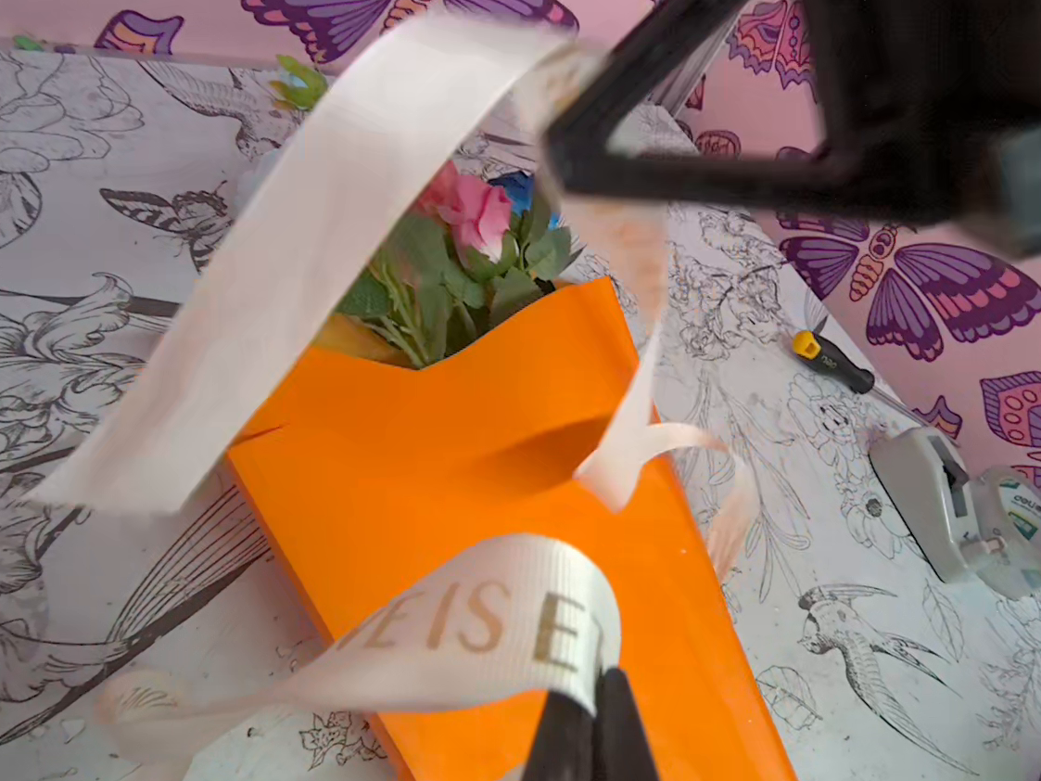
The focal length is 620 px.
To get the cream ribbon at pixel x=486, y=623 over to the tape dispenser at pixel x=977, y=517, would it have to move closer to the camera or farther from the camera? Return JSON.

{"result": "farther"}

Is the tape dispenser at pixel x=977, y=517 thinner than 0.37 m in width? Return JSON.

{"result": true}

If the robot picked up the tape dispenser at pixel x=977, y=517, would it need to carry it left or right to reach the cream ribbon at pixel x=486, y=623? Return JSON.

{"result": "left"}

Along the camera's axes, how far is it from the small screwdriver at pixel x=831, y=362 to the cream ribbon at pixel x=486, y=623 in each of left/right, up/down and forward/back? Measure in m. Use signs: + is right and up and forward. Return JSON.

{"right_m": -0.249, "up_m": -0.022, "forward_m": -0.520}

